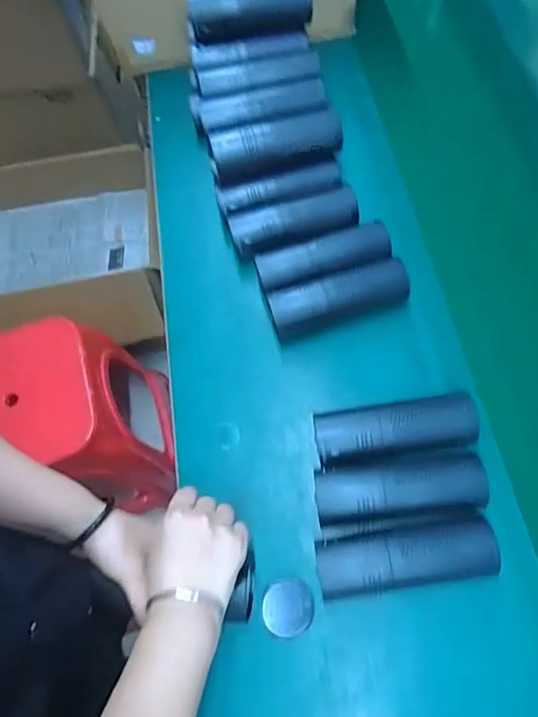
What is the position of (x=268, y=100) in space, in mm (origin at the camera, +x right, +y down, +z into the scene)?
(2, -334, 619)

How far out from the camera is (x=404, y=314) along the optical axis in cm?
56.7

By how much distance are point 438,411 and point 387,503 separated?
0.106 meters

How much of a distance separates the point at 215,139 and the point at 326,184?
0.150m

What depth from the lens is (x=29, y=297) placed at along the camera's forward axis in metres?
1.068

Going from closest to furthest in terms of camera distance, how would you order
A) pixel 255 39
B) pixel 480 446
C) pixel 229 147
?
pixel 480 446 < pixel 229 147 < pixel 255 39

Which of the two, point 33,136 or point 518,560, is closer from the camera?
point 518,560

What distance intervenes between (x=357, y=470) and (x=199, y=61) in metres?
0.585

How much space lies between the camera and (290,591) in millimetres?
472

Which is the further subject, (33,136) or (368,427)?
(33,136)

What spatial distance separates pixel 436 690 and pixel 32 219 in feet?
4.338

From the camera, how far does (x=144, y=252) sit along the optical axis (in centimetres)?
122.7

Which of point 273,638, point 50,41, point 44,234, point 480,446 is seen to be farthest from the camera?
point 44,234

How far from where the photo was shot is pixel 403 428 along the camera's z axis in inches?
18.93

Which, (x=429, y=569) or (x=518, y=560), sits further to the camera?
(x=518, y=560)

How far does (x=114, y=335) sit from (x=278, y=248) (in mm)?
623

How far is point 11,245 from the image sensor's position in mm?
1255

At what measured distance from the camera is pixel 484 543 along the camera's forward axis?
1.411ft

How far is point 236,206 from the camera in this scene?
0.623m

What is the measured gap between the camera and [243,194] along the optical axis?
621 millimetres

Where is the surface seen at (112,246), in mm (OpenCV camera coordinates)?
(-392, -287, 1247)

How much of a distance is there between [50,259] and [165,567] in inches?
41.17

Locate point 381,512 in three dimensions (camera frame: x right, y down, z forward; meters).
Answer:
(0.109, 0.145, 0.454)
